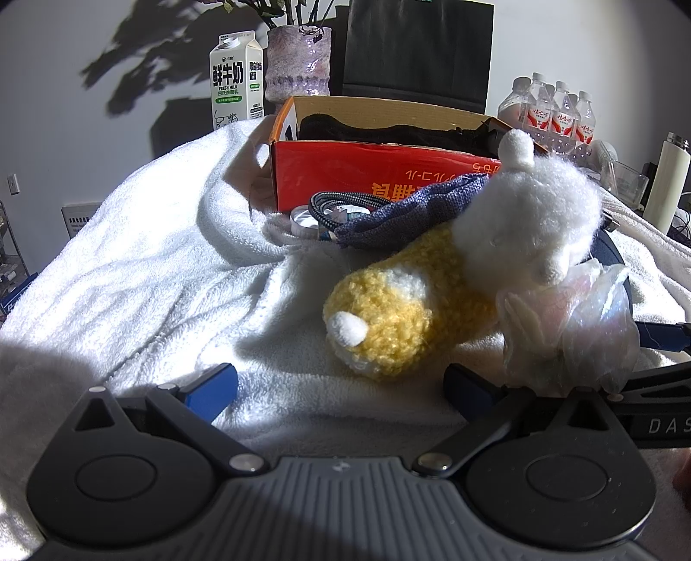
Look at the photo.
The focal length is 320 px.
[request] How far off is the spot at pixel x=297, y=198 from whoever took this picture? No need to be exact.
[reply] The spot at pixel x=297, y=198 appears at a camera distance of 275 mm.
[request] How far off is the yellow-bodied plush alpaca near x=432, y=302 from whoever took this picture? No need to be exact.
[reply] The yellow-bodied plush alpaca near x=432, y=302 appears at a camera distance of 119 mm.
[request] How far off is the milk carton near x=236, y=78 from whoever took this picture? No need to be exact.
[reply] The milk carton near x=236, y=78 appears at a camera distance of 415 mm.
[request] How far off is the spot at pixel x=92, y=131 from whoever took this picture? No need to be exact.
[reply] The spot at pixel x=92, y=131 appears at a camera distance of 624 mm.
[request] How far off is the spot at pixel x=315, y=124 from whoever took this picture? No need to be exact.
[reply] The spot at pixel x=315, y=124 appears at a camera distance of 387 mm.
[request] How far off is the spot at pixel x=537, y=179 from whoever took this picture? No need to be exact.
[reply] The spot at pixel x=537, y=179 appears at a camera distance of 89 mm.
